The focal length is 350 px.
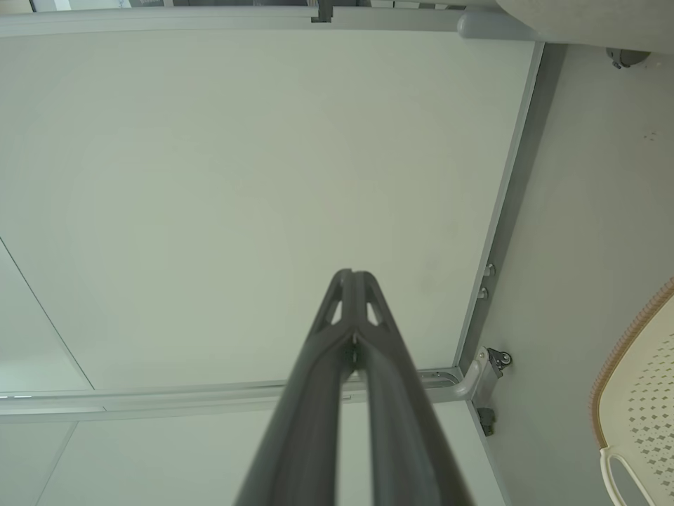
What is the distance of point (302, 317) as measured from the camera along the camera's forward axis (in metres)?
1.023

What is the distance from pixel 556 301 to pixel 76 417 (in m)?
1.458

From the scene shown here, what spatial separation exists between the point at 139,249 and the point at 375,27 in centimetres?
74.0

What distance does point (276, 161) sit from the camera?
78.3 cm

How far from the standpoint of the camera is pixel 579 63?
678 millimetres

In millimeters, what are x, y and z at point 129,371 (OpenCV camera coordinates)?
(-689, 393, 1105)

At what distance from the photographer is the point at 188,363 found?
43.37 inches

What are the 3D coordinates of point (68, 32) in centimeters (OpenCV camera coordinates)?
(-49.3, -40.6, 63.9)

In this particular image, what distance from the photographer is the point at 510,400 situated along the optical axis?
93.7 centimetres

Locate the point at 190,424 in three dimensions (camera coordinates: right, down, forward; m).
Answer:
(-0.461, 0.539, 1.035)

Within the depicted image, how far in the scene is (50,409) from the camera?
3.554 ft

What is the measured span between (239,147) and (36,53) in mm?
400

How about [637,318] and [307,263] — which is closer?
[637,318]

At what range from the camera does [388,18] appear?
65.7 cm

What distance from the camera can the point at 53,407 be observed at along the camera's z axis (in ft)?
3.598

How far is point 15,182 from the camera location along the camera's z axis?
764 millimetres

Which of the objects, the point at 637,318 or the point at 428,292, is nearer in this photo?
the point at 637,318

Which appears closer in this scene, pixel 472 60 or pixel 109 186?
pixel 472 60

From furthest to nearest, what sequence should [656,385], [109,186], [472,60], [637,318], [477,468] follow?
[477,468]
[109,186]
[472,60]
[656,385]
[637,318]

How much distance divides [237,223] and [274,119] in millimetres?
264

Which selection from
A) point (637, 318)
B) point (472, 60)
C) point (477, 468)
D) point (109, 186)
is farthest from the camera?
point (477, 468)

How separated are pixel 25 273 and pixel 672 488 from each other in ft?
4.495

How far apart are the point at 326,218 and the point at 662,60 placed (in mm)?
669
